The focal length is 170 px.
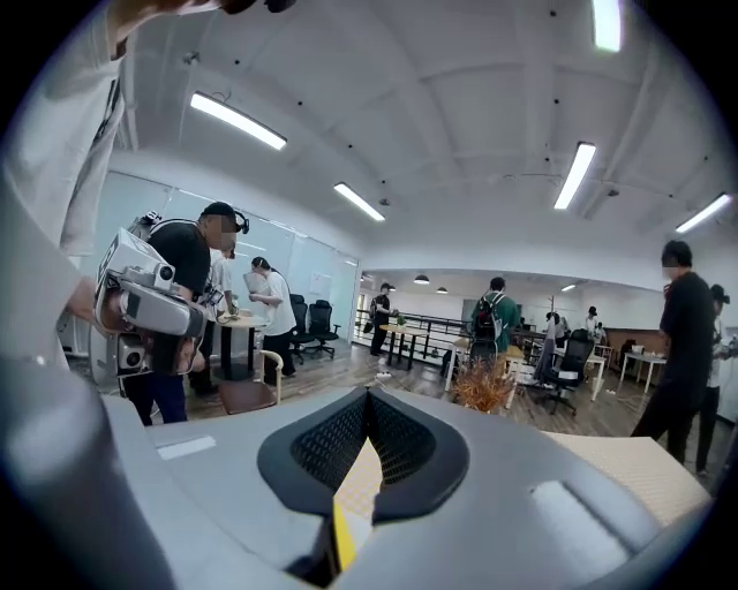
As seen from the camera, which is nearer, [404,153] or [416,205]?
[404,153]

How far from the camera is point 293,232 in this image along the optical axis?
3.065m

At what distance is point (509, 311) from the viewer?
1.621 metres

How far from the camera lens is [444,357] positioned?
3.052 metres

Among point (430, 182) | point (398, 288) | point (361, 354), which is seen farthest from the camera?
point (398, 288)

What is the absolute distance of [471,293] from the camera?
4.646 m

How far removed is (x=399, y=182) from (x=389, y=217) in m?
1.305

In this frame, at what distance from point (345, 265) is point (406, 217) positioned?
201.1cm

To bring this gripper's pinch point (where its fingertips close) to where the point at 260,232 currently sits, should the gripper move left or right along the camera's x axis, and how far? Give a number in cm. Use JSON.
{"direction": "left", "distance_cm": 183.3}

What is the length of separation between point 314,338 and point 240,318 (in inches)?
54.92

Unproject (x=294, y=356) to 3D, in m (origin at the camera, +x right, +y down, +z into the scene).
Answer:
(-1.358, 1.080, 2.968)

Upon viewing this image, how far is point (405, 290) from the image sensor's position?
573.3 cm

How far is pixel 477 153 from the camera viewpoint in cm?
201.3

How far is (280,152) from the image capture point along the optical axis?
7.768ft

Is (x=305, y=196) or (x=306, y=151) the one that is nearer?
(x=306, y=151)

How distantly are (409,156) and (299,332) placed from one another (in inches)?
144.35

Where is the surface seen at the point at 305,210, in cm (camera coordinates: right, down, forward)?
(-129.4, -178.4, 320.8)

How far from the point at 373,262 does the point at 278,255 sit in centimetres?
248.8

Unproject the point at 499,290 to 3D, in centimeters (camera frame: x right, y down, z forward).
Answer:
(158.0, -8.4, 180.9)

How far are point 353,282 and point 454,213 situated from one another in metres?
3.023

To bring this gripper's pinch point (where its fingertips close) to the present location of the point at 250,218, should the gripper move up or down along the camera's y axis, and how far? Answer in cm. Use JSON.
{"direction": "up", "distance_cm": 137.0}

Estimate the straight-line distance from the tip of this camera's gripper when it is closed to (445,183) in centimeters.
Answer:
285.5

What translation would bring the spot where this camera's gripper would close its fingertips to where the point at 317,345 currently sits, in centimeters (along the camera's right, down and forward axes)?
(-114.4, 101.7, 367.2)

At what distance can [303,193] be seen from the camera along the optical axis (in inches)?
122.38

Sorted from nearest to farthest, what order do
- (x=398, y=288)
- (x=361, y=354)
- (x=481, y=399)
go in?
(x=481, y=399)
(x=361, y=354)
(x=398, y=288)

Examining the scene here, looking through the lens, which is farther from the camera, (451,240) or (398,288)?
(398,288)

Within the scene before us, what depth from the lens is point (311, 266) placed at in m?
3.484
